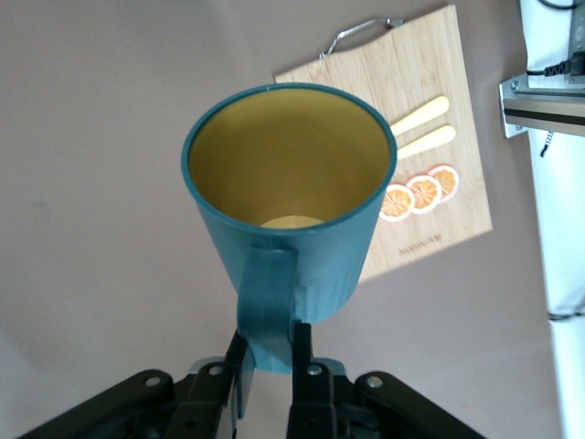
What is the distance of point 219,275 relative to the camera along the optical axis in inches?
21.51

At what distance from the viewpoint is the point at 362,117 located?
15.5 centimetres

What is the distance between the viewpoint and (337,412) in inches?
4.19

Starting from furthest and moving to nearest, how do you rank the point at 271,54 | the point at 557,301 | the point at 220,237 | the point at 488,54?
the point at 557,301
the point at 488,54
the point at 271,54
the point at 220,237

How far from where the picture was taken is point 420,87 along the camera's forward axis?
0.463 metres

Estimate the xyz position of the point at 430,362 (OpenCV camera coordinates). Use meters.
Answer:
(0.258, 0.264, 0.669)

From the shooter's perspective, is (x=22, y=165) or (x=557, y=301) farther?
(x=557, y=301)

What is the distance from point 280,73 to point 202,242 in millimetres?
259

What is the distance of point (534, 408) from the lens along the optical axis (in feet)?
2.487

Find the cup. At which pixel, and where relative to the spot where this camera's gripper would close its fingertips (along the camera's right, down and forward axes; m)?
[291, 197], offset (0.008, -0.078, 0.046)

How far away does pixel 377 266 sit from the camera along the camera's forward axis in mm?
558

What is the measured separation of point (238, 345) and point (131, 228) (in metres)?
0.421

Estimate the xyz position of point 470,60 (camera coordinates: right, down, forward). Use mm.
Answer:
(235, -218, 472)

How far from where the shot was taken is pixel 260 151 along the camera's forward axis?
0.583 feet

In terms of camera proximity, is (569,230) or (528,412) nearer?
(569,230)

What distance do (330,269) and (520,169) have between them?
531 mm

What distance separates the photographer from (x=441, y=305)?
620 mm

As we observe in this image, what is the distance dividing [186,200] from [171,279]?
13.0 centimetres
